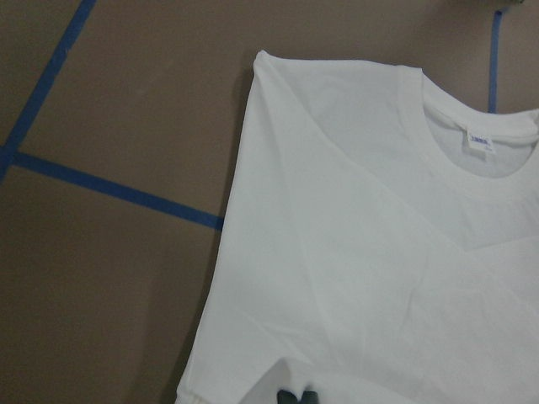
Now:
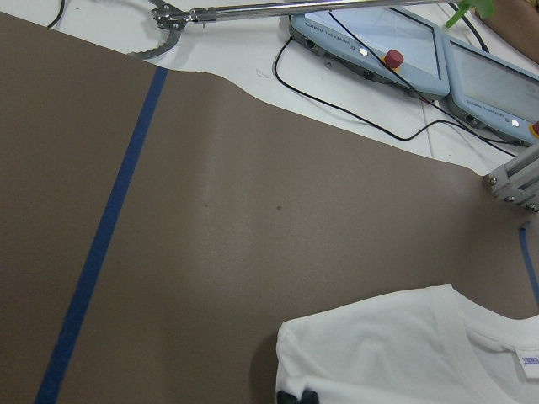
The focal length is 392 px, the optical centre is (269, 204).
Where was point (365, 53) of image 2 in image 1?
out of view
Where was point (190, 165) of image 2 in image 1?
out of view
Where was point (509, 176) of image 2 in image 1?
out of view
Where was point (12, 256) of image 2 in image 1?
out of view
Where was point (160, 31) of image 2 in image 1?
out of view
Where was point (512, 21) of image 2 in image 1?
out of view
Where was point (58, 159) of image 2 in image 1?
out of view
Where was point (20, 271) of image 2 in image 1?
out of view
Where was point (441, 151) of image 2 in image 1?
out of view
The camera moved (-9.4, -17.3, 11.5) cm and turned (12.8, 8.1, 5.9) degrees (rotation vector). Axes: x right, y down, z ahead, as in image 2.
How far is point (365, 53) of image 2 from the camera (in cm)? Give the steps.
Match in image 1: out of view, so can't triangulate
Estimated depth ~ 63.2 cm
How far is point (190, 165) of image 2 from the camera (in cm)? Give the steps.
Match in image 1: out of view, so can't triangulate
Estimated depth ~ 31.2 cm
